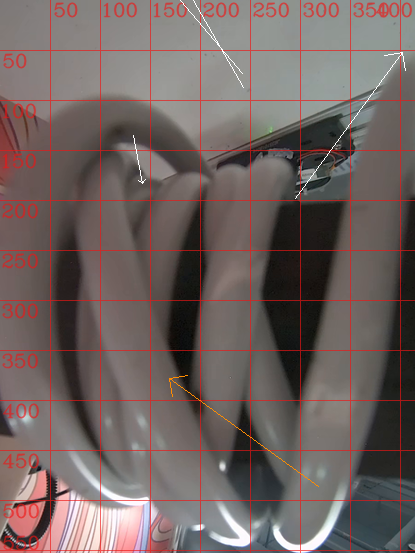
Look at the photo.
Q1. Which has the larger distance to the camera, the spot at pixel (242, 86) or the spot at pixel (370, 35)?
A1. The spot at pixel (242, 86)

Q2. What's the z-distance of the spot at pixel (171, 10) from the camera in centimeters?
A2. 36.8 centimeters

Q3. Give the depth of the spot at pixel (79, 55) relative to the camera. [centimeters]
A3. 43.5 centimeters

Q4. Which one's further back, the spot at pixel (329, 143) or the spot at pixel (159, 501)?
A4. The spot at pixel (329, 143)

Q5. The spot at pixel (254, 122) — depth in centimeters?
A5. 48.9 centimeters

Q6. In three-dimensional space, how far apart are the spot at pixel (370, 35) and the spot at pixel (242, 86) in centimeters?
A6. 13.1 centimeters

